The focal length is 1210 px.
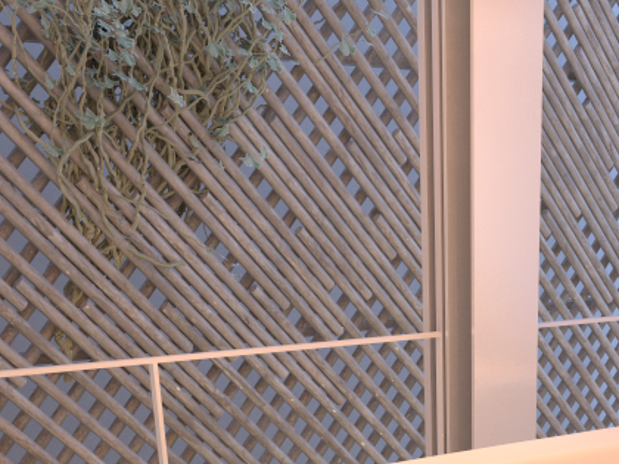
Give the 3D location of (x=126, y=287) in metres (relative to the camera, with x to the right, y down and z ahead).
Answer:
(-0.50, 0.16, 3.62)

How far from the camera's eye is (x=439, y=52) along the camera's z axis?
2.32 m

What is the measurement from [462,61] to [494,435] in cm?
63

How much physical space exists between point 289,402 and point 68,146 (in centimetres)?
96

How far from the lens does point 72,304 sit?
11.6 ft

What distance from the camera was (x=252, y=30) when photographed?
12.7ft

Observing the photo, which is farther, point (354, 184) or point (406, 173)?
point (354, 184)

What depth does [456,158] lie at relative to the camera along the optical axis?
7.63 feet

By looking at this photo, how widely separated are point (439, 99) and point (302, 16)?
5.60 feet

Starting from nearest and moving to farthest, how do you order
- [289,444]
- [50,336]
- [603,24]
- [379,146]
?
[50,336], [379,146], [603,24], [289,444]

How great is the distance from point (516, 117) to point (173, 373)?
1.71 meters

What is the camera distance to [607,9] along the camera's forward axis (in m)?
4.77

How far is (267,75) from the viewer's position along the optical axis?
13.1ft

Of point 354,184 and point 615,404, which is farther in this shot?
point 354,184

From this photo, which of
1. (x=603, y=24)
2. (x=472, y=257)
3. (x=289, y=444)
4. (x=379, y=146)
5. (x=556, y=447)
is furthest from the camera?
(x=289, y=444)

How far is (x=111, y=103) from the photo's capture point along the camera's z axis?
3.62 meters

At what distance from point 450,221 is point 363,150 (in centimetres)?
183

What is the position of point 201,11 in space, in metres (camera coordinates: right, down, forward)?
(-0.27, -0.54, 3.79)

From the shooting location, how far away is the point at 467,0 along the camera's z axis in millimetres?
2329

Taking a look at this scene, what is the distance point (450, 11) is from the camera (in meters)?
2.31

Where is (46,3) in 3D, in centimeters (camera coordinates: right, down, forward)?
(-61, -48, 341)

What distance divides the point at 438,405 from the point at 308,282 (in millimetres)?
1665
